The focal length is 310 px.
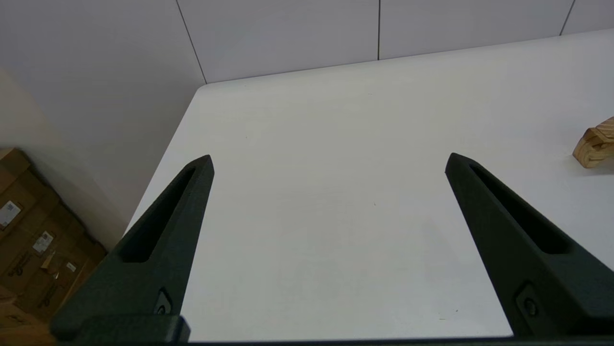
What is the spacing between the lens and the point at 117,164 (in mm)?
889

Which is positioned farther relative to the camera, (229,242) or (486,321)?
(229,242)

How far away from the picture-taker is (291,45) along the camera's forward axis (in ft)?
2.192

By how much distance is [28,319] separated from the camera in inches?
35.51

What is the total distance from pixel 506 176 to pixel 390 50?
0.412 meters

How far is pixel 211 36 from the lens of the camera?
0.649 meters

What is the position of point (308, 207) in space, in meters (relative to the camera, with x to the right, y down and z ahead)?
(-0.004, 0.039, 0.391)

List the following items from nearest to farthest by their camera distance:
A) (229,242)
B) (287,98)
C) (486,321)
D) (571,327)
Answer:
(571,327) → (486,321) → (229,242) → (287,98)

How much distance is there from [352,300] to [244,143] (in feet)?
1.037

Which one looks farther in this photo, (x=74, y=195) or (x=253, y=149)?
(x=74, y=195)

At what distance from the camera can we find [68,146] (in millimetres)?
845

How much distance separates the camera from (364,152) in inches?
18.11

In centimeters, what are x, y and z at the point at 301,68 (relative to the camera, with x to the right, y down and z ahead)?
(-2.2, -24.7, 70.6)

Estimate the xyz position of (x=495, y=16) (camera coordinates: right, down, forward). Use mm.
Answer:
(385, -337, 643)

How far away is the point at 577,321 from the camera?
0.207 feet

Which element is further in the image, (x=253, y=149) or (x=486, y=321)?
(x=253, y=149)

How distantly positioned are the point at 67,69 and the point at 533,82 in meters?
0.964

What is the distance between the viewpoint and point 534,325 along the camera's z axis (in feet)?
0.247

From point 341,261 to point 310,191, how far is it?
0.380 ft

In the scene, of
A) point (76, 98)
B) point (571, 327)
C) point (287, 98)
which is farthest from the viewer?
point (76, 98)

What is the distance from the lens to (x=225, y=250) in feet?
1.170

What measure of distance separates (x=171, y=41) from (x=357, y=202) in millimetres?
546

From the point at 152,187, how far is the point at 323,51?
451 millimetres
